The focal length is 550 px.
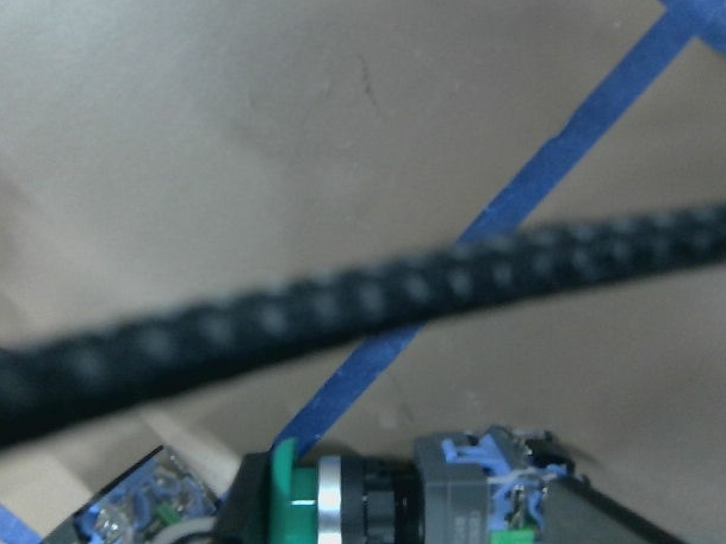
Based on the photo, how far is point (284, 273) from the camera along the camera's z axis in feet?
0.507

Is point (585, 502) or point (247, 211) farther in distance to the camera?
point (247, 211)

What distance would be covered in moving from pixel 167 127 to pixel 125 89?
1.5 centimetres

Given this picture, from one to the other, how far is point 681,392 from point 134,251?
6.25 inches

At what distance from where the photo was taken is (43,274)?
15.7cm

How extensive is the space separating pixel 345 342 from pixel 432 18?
0.295 feet

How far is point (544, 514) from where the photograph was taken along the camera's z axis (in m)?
0.132

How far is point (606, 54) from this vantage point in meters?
0.144

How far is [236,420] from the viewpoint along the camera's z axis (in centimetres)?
16.1

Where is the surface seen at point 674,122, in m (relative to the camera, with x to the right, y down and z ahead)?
(0.082, -0.040, 0.145)

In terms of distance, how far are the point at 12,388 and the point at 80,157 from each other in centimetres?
6.7

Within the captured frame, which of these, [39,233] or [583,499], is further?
[39,233]

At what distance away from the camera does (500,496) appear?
0.130 meters

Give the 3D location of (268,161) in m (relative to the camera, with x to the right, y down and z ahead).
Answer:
(-0.026, -0.030, 0.150)

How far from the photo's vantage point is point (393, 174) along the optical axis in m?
0.150

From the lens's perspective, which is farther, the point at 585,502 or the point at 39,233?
the point at 39,233

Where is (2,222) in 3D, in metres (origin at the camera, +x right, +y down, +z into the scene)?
(-0.101, -0.014, 0.155)

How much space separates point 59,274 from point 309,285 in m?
0.071

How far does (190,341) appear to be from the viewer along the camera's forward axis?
156 mm

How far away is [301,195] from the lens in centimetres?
15.1

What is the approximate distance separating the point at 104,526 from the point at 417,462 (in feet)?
0.255
